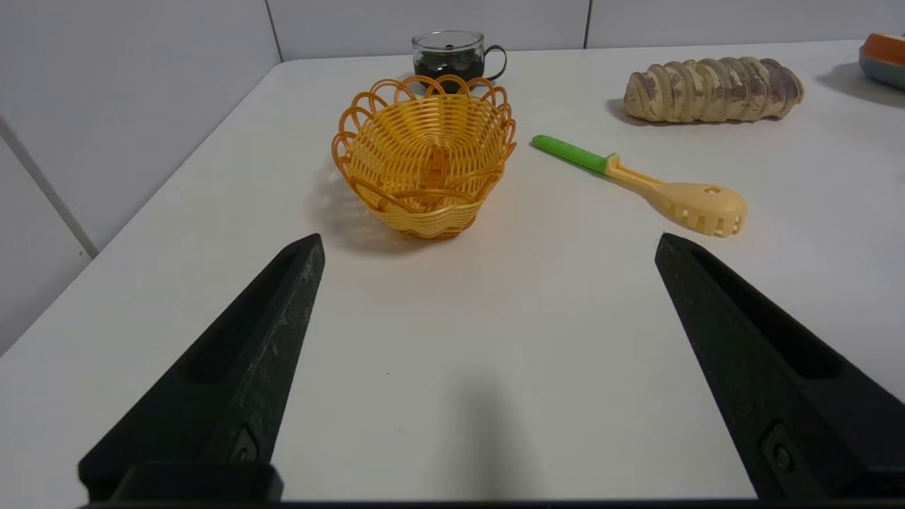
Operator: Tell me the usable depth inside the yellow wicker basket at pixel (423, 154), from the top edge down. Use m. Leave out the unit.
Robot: 0.039
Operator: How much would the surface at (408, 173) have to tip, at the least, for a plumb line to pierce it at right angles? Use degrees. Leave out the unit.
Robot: 12
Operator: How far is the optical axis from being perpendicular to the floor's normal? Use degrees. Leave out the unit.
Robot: 40
